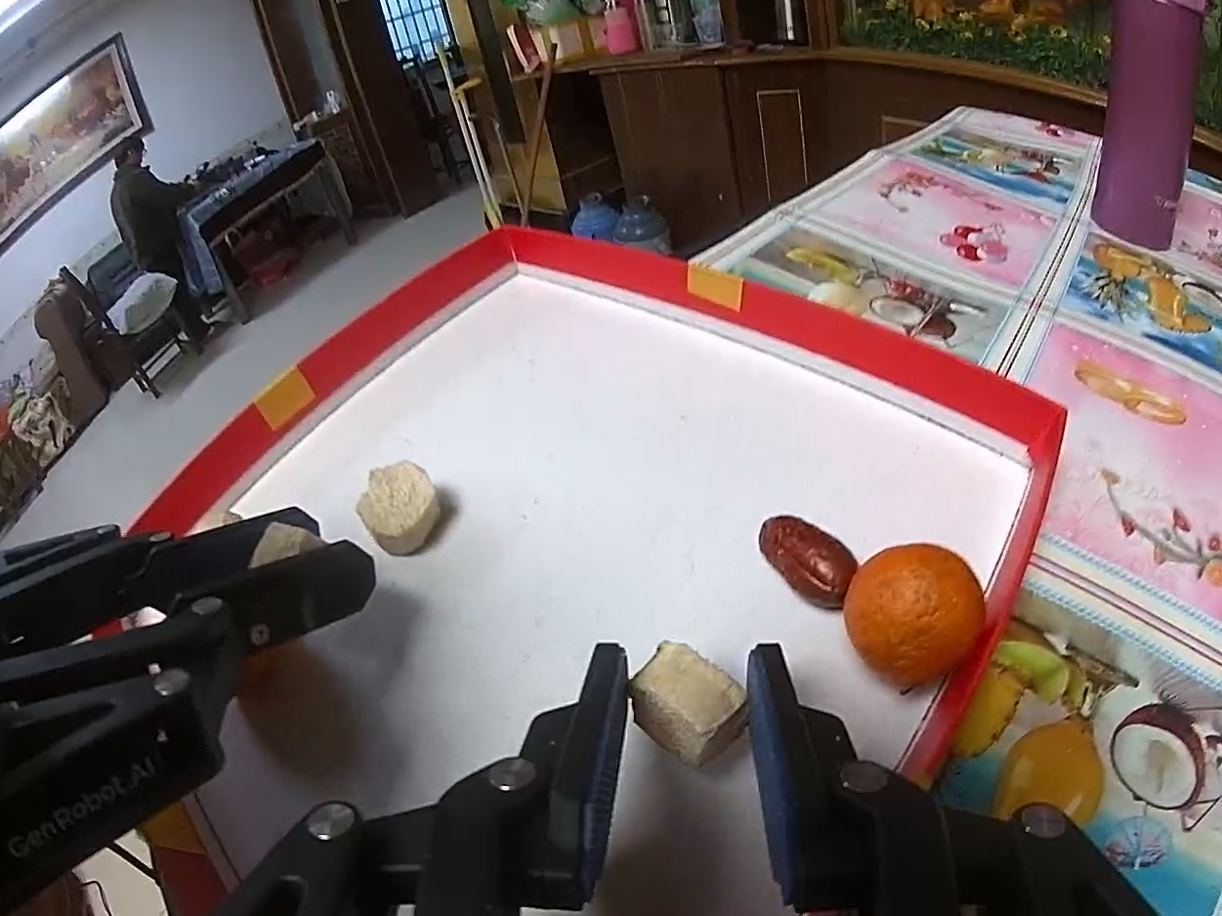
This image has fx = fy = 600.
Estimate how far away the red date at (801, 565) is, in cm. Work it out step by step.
Real span ≈ 1.7 cm
Edge pixels: (788, 586), (824, 530)
Apparent span = √((824 − 788)² + (586 − 530)²) = 67 px
Distance = focal length × real span ÷ apparent span = 600 × 1.7 ÷ 67 = 15.2 cm
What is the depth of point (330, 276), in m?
2.526
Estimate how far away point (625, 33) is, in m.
1.249
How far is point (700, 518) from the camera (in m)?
0.173
